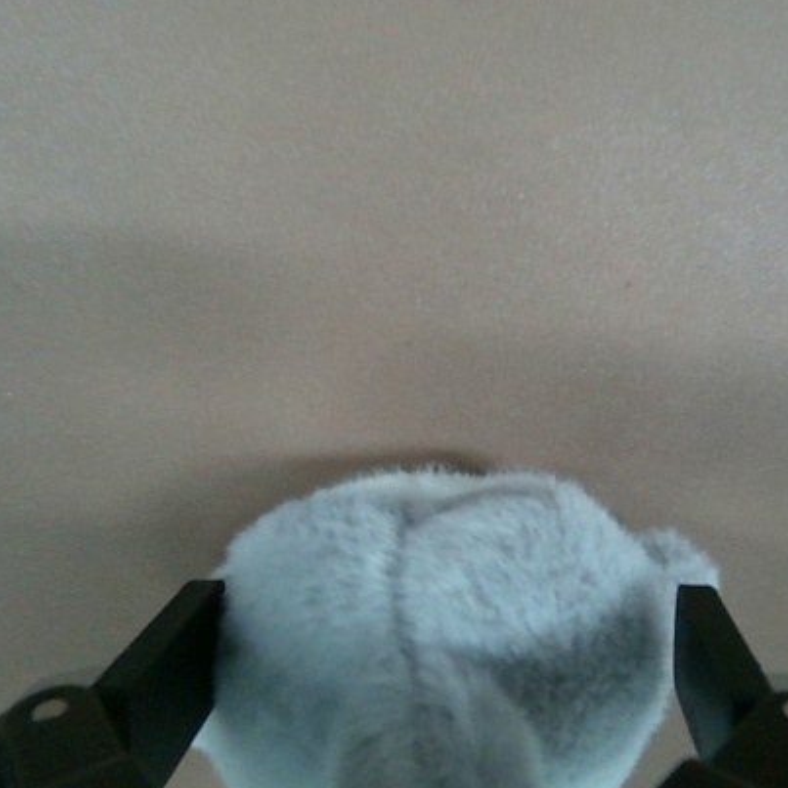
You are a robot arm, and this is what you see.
How far off is the grey plush mouse toy from whoever took this picture (cm)? Digits only.
Answer:
12.4
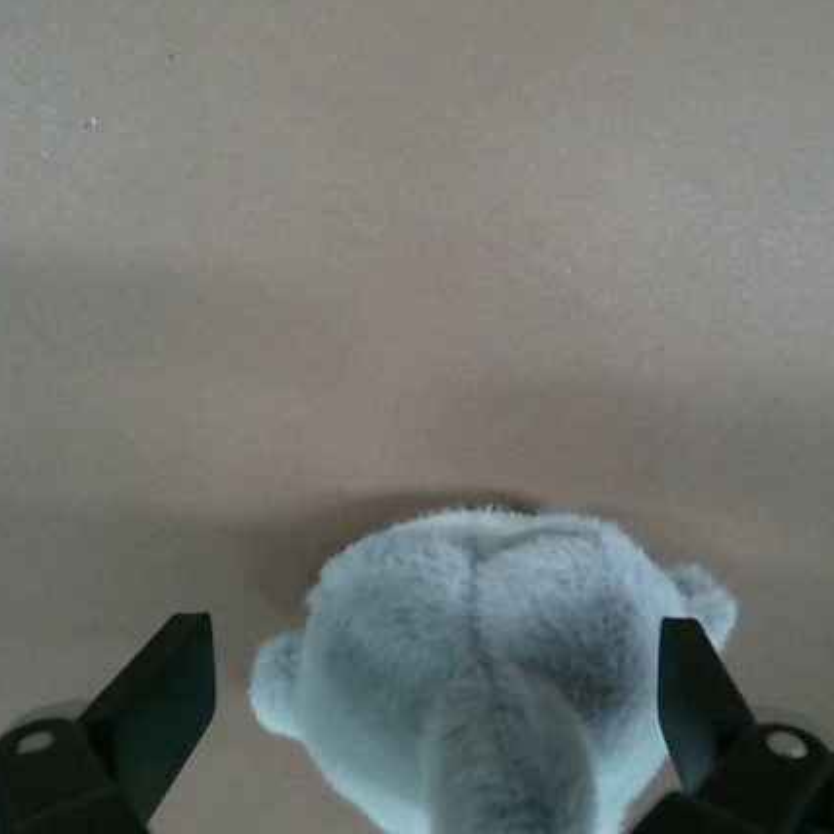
How far off is the toy from whoever took this picture (cm)? Digits only.
Answer:
14.1
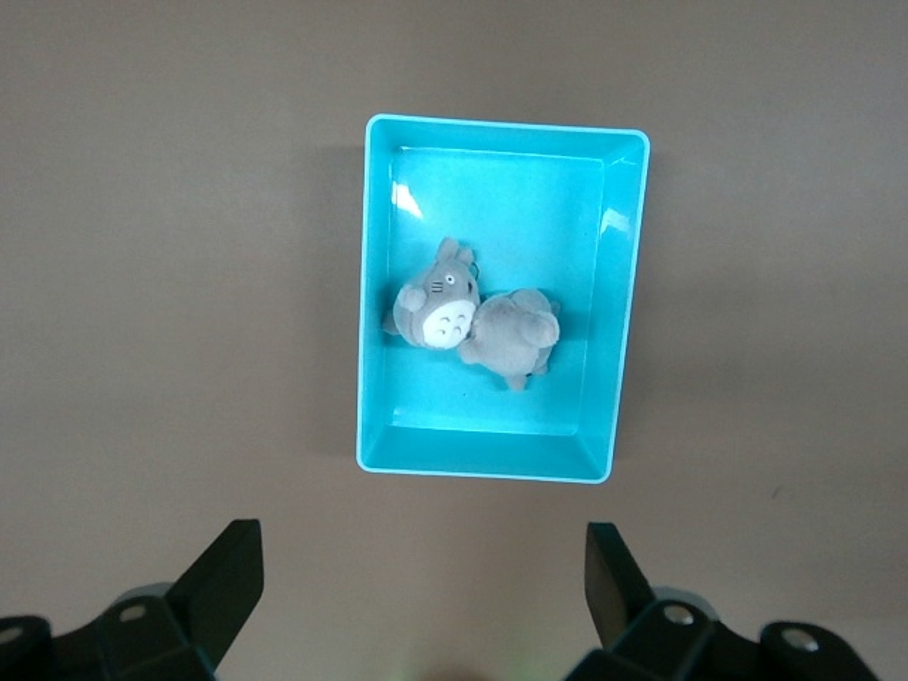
How far off is the toy at [515, 332] from whoever took this picture (cm)? Digits only.
Answer:
51.4
